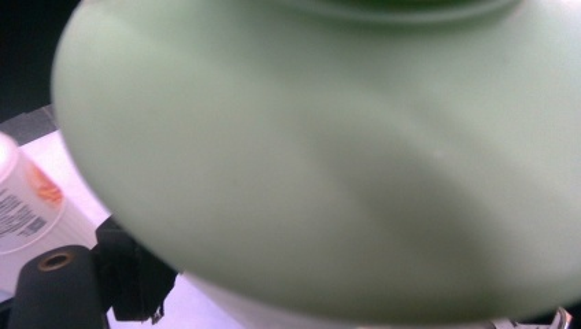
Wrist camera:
[INFO] closer one (the point at x=29, y=174, the point at x=189, y=299): the point at x=29, y=174
[INFO] measured depth of the point at x=22, y=220: 173 millimeters
[INFO] distance between the point at x=48, y=155 and the point at x=60, y=166: 27 millimeters
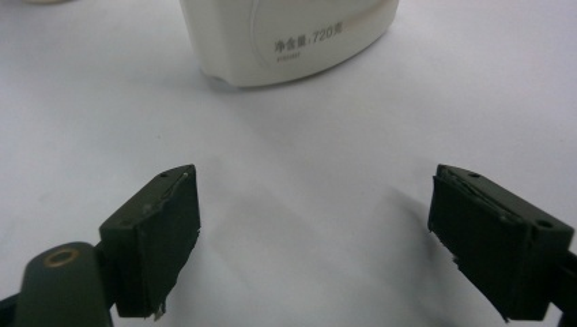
[INFO] closer one (the point at x=31, y=36, the point at x=161, y=184): the point at x=161, y=184
[INFO] measured depth of the point at x=376, y=290: 98 millimeters
[INFO] distance between the point at x=184, y=269 and the point at x=376, y=290: 66 millimeters
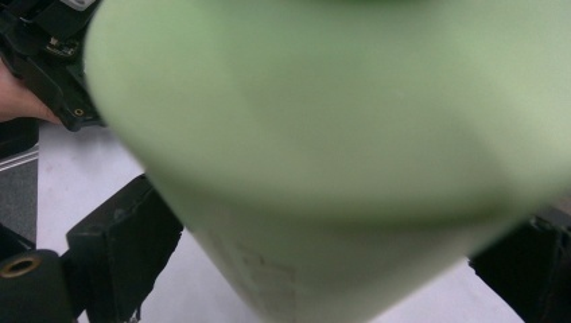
[INFO] closer one (the point at x=214, y=302, the point at x=84, y=170): the point at x=214, y=302
[INFO] measured depth of the point at x=191, y=253: 208 millimeters
[INFO] distance between the point at x=92, y=146 and the point at x=191, y=253: 151 millimeters
